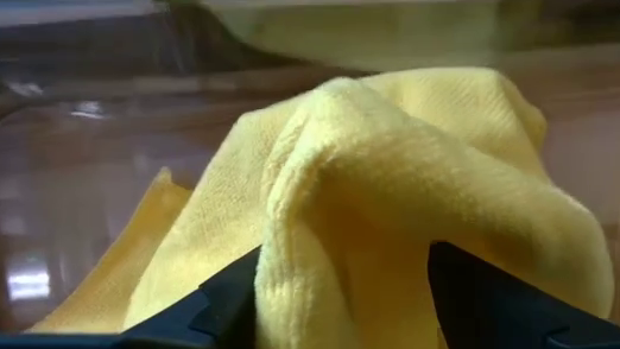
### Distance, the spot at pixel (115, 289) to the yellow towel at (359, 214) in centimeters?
12.5

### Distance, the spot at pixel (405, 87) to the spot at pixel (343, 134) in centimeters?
6.7

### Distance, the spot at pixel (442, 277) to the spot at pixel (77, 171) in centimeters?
16.0

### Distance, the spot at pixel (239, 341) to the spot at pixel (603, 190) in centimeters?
18.6

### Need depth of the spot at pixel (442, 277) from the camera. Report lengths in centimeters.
9.0

